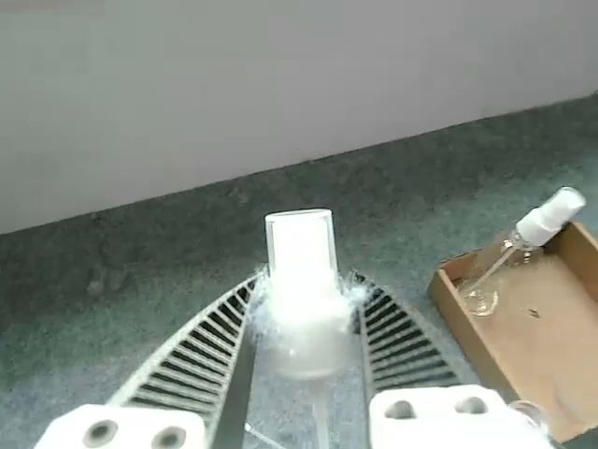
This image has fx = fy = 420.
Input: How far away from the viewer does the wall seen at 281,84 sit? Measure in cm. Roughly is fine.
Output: 39
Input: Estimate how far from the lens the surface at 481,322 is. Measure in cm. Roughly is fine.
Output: 39
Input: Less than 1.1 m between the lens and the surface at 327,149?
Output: Yes.
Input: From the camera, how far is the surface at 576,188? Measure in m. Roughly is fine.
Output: 0.48
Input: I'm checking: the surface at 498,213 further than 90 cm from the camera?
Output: No.
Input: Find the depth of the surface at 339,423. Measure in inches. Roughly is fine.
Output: 13
